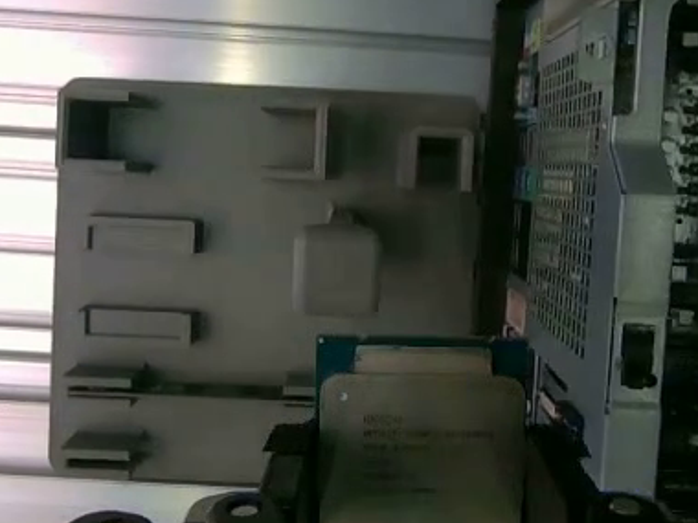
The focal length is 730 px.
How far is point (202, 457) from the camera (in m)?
0.378
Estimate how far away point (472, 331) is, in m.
0.382
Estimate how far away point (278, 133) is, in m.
0.375
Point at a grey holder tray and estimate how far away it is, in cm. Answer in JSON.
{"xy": [193, 276], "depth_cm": 37.5}
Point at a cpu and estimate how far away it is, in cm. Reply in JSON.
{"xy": [421, 470], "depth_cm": 14.5}
